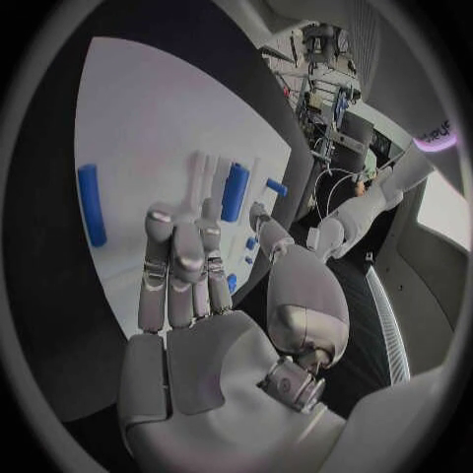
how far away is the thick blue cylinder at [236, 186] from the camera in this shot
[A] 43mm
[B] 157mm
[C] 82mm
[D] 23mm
B
